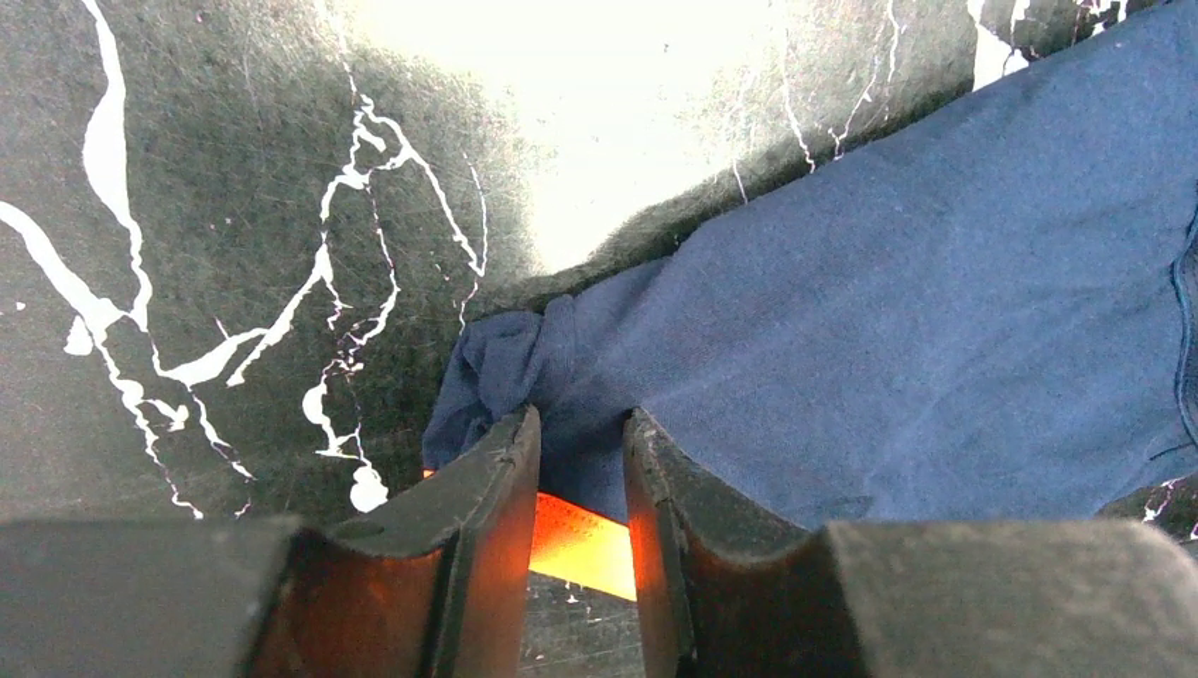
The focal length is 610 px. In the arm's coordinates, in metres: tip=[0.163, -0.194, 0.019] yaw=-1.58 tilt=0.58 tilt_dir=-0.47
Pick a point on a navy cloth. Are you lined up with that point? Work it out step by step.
Navy cloth: at (896, 346)
Where the gripper would land: (577, 417)
Error right in the picture ~ 0.084 m
Error up in the picture ~ 0.013 m
Picture right, in the arm's axes = (cos(yaw), sin(yaw)) = (cos(-1.58), sin(-1.58)) = (-0.009, -1.000)
Picture up, in the arm's axes = (-sin(yaw), cos(yaw)) = (1.000, -0.009)
Move = error right * picture right + error up * picture up = 0.084 * (-0.009, -1.000) + 0.013 * (1.000, -0.009) = (0.012, -0.084) m
New position = tip + move = (0.163, -0.194) + (0.012, -0.084) = (0.175, -0.278) m
Length of the move = sqrt(0.012**2 + (-0.084)**2) = 0.085 m
Lined up (within 0.02 m)? 0.085 >= 0.02, so no
